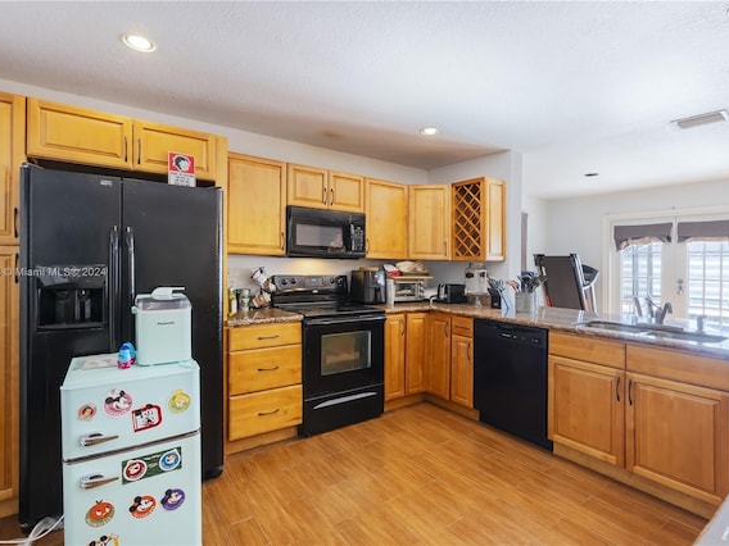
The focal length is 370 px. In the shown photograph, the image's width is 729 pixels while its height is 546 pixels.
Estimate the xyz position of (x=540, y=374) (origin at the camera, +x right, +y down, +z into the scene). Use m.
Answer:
(1.23, 0.71, 2.64)

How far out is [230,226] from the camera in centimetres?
277

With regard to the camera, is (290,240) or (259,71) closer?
(259,71)

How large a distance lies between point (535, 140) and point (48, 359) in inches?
151

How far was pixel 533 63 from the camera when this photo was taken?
2.08 m

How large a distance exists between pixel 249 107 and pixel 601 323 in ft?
9.68

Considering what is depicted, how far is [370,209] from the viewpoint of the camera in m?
3.54

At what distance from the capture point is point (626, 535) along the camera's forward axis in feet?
6.09

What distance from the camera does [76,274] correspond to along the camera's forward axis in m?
1.86

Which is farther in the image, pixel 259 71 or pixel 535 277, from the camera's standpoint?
pixel 535 277

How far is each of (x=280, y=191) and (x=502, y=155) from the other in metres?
2.21

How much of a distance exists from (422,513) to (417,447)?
0.71 metres

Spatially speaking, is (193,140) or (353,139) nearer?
(193,140)

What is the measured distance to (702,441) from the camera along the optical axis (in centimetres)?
194

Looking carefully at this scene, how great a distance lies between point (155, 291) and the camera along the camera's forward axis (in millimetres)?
1812

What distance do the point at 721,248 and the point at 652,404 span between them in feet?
13.9

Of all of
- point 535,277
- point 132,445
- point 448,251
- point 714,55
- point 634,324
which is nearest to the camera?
point 132,445

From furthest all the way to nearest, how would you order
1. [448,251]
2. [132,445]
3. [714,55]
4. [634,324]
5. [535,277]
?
[448,251] → [535,277] → [634,324] → [714,55] → [132,445]

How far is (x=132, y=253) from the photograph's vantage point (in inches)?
77.9

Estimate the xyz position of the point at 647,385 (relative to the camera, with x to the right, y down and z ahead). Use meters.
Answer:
(1.58, 0.63, 2.13)

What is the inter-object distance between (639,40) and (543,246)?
16.5 ft

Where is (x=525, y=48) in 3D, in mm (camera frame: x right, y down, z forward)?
(819, -1149, 1928)

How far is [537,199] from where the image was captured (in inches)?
251
